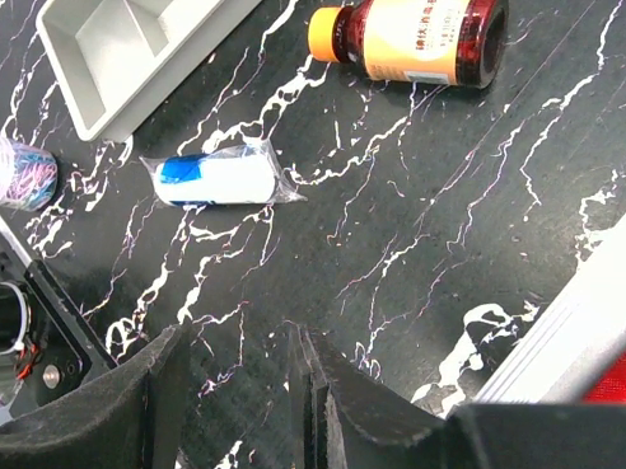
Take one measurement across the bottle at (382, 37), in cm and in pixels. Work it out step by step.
Actual span ≈ 10.2 cm
Edge pixels: (308, 37), (504, 37)
Span in the image = 504 − 308 = 196 px
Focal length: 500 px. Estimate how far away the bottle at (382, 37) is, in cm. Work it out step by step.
Depth = focal length × actual span ÷ span in the image = 500 × 10.2 ÷ 196 = 26.0 cm
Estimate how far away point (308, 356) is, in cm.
11.2
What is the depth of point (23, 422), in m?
0.07
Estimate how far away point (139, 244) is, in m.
0.39
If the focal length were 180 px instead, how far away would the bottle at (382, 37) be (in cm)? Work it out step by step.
Depth = focal length × actual span ÷ span in the image = 180 × 10.2 ÷ 196 = 9.4 cm
